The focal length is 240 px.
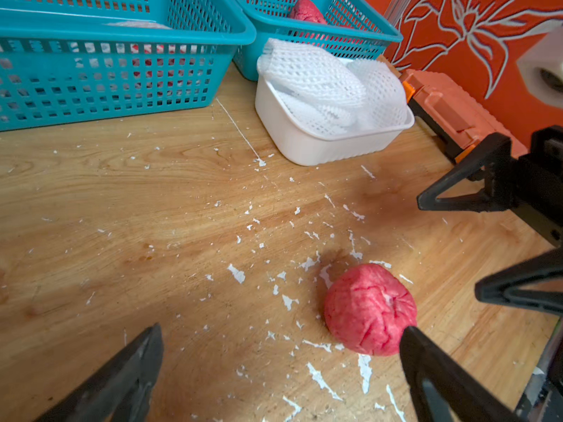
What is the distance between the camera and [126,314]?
0.18m

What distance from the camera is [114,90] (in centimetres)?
22.9

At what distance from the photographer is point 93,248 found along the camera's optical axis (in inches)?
7.69

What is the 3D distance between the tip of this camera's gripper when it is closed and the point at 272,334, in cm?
12.2

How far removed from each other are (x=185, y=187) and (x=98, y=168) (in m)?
0.08

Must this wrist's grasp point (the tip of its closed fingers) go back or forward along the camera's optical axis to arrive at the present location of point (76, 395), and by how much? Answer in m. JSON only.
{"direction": "back", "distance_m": 0.033}

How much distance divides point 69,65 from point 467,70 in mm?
805

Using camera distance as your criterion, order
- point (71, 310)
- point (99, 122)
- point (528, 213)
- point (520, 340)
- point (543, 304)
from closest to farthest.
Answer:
point (543, 304)
point (71, 310)
point (528, 213)
point (99, 122)
point (520, 340)

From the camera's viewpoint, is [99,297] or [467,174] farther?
[467,174]

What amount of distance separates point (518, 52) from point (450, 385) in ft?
2.50

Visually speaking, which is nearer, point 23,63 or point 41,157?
point 23,63

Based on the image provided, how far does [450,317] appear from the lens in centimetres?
27.8

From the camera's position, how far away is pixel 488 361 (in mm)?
264

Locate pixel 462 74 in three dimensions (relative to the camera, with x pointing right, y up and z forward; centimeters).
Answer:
(47.6, 33.9, 61.0)

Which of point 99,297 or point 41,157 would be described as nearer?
point 99,297

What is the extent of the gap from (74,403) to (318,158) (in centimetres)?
28.7

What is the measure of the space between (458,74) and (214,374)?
2.680 ft

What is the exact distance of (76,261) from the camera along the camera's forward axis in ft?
0.61

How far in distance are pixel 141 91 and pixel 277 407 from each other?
0.30 metres

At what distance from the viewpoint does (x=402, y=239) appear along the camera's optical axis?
0.32 meters

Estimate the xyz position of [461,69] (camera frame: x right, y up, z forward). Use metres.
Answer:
(0.474, 0.349, 0.608)

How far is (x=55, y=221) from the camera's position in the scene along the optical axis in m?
0.20

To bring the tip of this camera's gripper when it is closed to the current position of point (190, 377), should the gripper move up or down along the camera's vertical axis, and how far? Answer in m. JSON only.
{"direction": "down", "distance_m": 0.065}

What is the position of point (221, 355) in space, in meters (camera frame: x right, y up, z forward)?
(-0.046, -0.105, 0.188)

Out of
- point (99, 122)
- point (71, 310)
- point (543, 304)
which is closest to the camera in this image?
point (543, 304)

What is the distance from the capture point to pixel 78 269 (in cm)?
18.5

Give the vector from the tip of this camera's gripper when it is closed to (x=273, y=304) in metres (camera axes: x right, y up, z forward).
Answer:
(-0.008, -0.032, 0.123)
